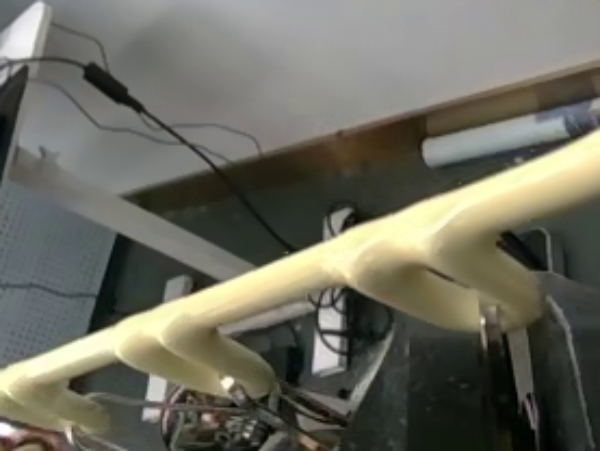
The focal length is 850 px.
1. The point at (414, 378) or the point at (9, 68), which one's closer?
the point at (414, 378)
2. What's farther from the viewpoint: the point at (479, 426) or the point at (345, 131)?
the point at (345, 131)
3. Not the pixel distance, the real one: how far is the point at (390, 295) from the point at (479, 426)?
about 16 mm
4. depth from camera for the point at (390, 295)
about 77 mm
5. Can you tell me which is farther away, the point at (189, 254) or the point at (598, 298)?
the point at (189, 254)
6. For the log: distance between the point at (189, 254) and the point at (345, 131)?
about 346 mm
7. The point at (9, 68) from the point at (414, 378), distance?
about 1144 mm
